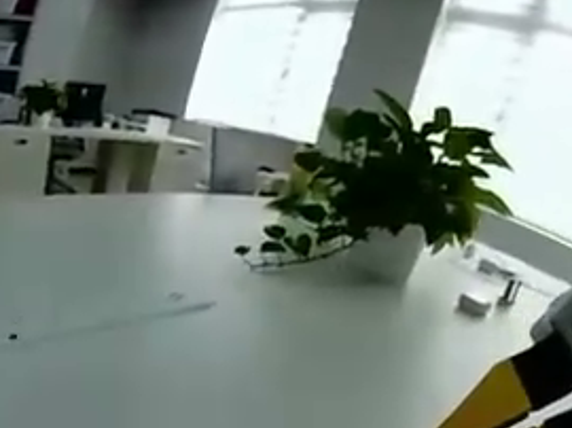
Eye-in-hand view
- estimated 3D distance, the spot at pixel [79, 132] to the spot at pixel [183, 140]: 0.79 m
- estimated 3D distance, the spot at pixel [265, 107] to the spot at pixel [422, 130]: 2.88 m
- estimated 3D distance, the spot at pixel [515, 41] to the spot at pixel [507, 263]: 1.48 m
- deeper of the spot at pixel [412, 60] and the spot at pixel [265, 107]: the spot at pixel [265, 107]
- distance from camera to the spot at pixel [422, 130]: 0.83 m
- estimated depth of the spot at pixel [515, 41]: 2.24 m
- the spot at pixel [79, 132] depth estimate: 2.85 m
